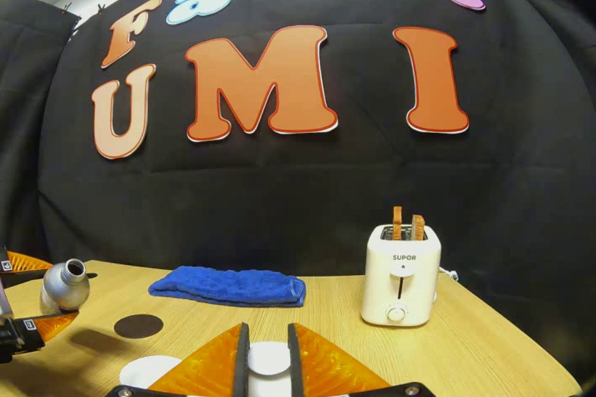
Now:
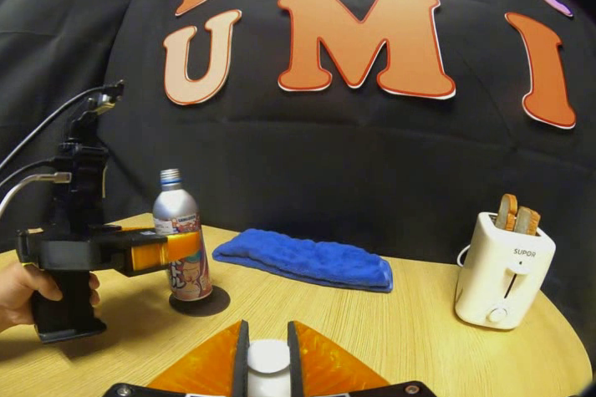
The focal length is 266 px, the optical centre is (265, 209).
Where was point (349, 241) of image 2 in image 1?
[267, 267]
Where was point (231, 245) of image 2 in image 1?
[163, 281]
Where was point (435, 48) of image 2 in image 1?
[318, 83]
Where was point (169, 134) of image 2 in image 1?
[101, 186]
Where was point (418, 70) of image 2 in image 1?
[303, 108]
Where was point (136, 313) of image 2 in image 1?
[91, 342]
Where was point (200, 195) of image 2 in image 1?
[133, 241]
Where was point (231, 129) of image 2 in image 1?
[153, 178]
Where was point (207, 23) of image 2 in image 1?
[128, 78]
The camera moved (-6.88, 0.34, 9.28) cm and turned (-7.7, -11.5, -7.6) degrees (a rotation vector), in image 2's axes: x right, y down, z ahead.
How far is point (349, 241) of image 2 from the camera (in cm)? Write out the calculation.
Match in image 1: (267, 267)
Lens distortion: too large to triangulate
Depth by eye ≈ 58.9 cm
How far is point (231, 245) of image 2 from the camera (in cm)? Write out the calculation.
Match in image 1: (163, 281)
Lens distortion: too large to triangulate
Depth by eye ≈ 56.0 cm
